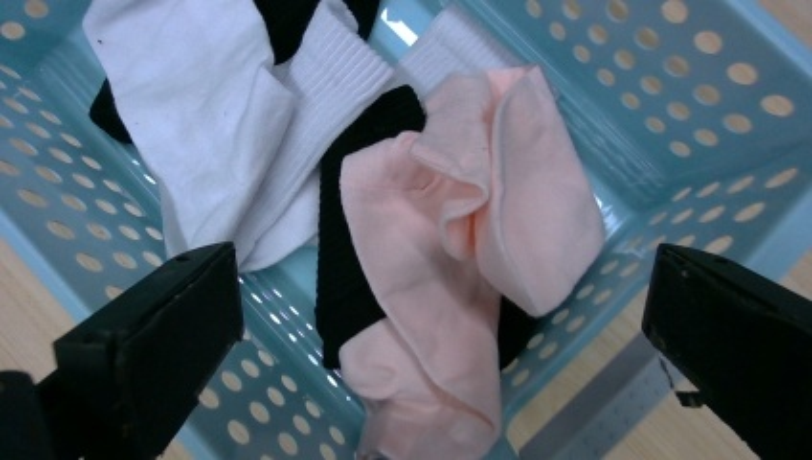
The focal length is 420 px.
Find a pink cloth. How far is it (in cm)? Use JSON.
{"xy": [472, 209], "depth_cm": 16.1}
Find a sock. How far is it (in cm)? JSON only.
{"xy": [336, 77], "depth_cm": 17.2}
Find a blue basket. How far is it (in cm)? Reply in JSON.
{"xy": [680, 75], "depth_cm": 15.3}
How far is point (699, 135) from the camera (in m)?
0.166
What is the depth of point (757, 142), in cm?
14.8
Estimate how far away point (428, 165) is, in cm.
16.5
